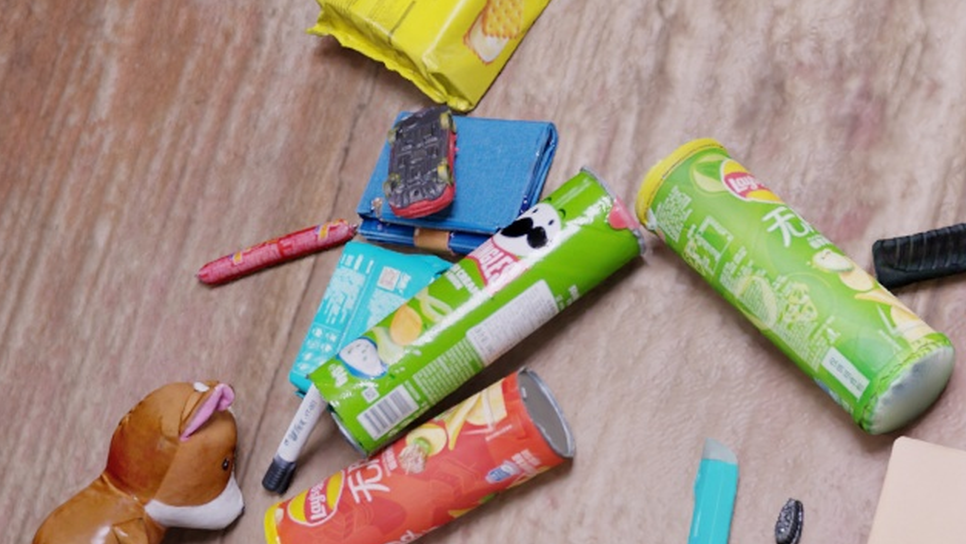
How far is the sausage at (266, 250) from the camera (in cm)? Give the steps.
Opposite edges: (197, 278), (353, 226)
True size across the view ≈ 12.9 cm
Size in pixels = √((353 − 197)² + (278 − 226)²) = 164 px
Focal length ≈ 1410 px
Distance from the camera = focal length × true size ÷ size in pixels = 1410 × 12.9 ÷ 164 = 110.9 cm
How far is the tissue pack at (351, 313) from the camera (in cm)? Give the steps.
Opposite edges: (297, 394), (448, 262)
True size across the view ≈ 14.5 cm
Size in pixels = √((448 − 297)² + (394 − 262)²) = 201 px
Distance from the camera = focal length × true size ÷ size in pixels = 1410 × 14.5 ÷ 201 = 101.7 cm
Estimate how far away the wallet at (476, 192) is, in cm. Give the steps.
Opposite edges: (368, 182), (546, 182)
True size across the view ≈ 12.9 cm
Size in pixels = 546 − 368 = 178 px
Distance from the camera = focal length × true size ÷ size in pixels = 1410 × 12.9 ÷ 178 = 102.2 cm
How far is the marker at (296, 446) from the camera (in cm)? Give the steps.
Opposite edges: (319, 391), (270, 493)
True size across the view ≈ 8.2 cm
Size in pixels = √((319 − 270)² + (493 − 391)²) = 113 px
Distance from the camera = focal length × true size ÷ size in pixels = 1410 × 8.2 ÷ 113 = 102.3 cm
